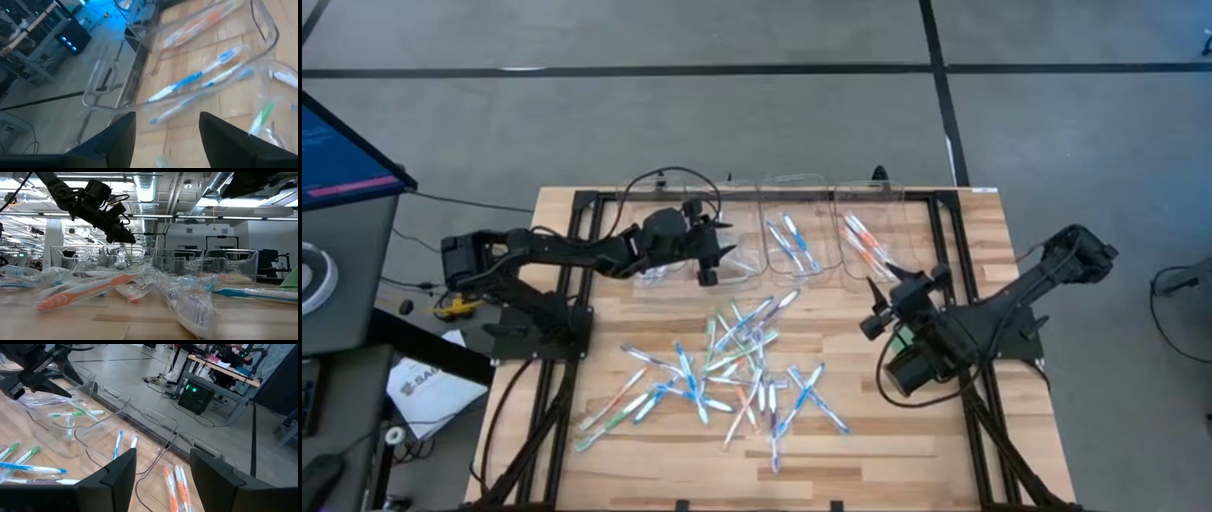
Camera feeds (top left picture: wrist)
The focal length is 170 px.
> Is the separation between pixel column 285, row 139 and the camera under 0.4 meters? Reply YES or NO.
YES.
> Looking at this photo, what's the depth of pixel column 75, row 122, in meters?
About 2.075 meters.
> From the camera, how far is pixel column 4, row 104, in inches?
About 156.9 inches.
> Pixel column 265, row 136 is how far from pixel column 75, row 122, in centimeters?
About 216.8 centimeters.
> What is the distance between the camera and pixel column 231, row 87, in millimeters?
About 261 millimeters.
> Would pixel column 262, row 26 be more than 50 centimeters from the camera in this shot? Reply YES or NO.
NO.
